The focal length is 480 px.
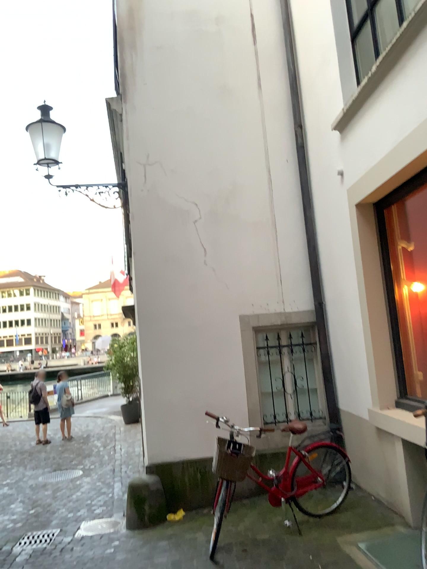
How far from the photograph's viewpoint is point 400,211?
4.48 m

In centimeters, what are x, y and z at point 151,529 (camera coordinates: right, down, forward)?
(-58, 236, 449)

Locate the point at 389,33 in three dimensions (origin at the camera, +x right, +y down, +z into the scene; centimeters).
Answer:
(153, -213, 413)

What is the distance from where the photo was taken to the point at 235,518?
4418mm

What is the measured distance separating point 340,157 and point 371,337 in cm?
178

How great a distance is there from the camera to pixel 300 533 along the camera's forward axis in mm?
3965

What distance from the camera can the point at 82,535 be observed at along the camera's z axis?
4.50 m

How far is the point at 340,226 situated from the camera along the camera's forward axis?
484 cm

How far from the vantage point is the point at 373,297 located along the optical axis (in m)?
4.48

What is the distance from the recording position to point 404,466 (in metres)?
3.88

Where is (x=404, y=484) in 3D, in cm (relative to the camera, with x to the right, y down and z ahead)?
(156, 168, 387)

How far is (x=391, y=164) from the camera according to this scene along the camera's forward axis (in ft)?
12.2

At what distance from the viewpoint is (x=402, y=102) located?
344cm

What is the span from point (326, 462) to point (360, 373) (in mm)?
903
